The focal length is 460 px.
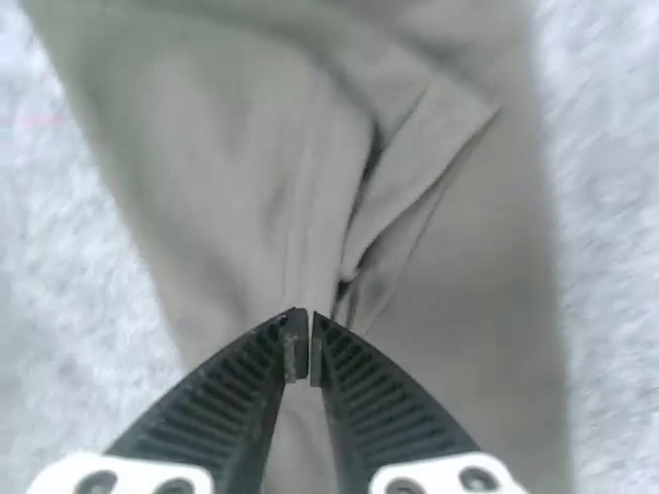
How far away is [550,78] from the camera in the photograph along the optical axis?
0.140 m

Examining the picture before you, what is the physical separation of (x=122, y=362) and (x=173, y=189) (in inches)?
3.01

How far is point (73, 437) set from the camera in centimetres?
19.8

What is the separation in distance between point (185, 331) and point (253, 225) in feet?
0.179

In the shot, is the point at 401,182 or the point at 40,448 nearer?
the point at 401,182

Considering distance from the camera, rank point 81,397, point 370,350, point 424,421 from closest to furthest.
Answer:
1. point 424,421
2. point 370,350
3. point 81,397

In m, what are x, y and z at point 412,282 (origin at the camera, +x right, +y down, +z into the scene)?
(0.026, 0.012, 0.163)

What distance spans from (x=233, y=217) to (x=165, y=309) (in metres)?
0.049

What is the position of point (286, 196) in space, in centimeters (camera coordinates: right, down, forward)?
(-1.7, -1.7, 15.0)

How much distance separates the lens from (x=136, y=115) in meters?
0.144

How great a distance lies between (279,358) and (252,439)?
0.026 m

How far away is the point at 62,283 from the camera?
0.549ft

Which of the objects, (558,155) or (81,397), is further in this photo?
(81,397)

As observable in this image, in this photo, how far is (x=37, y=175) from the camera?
0.495 ft

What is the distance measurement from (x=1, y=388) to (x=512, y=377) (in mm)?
206

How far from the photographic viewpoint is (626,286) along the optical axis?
172 millimetres

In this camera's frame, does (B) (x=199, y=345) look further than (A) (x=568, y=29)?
Yes

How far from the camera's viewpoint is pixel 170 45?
13.6 cm

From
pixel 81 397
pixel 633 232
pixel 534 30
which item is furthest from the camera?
pixel 81 397

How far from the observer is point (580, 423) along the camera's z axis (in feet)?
0.655

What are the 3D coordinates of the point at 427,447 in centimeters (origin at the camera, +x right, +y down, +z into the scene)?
(1.6, 3.6, 8.4)

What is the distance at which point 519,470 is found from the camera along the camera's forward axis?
0.211 metres

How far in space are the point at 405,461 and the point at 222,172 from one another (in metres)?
0.102
